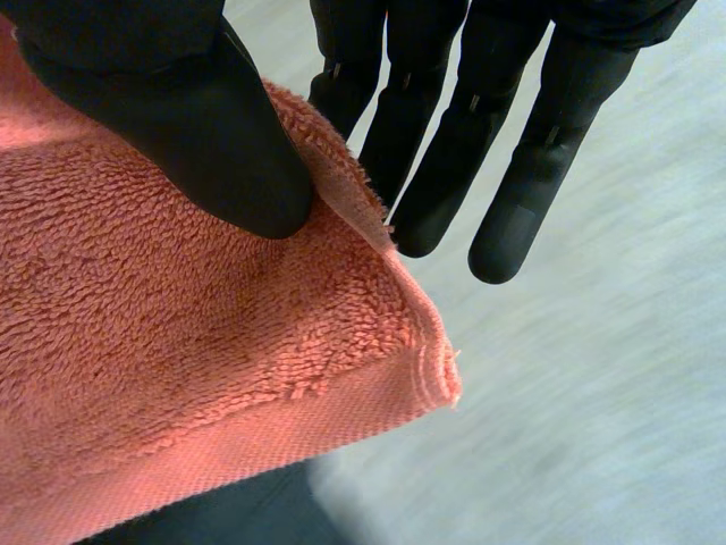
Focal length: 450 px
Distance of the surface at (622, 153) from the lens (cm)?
I'd estimate 51.7 cm.
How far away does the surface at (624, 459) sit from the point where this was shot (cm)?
I'd say 56.1 cm.
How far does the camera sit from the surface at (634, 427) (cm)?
Depth: 55.4 cm.
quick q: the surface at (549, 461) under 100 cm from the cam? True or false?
True
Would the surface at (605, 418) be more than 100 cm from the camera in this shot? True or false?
False
